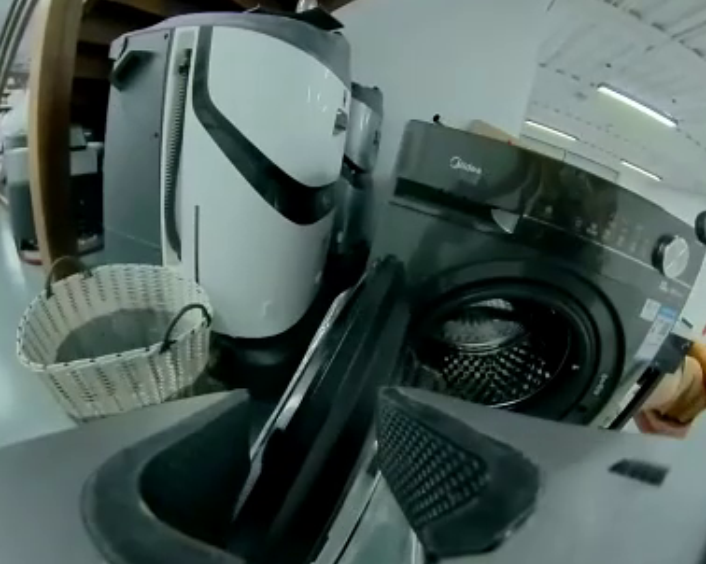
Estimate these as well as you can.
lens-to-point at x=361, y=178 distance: 1.3 m
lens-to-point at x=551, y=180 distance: 0.4 m
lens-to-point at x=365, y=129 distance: 1.2 m
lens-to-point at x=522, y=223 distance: 0.4 m
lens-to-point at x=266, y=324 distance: 0.7 m
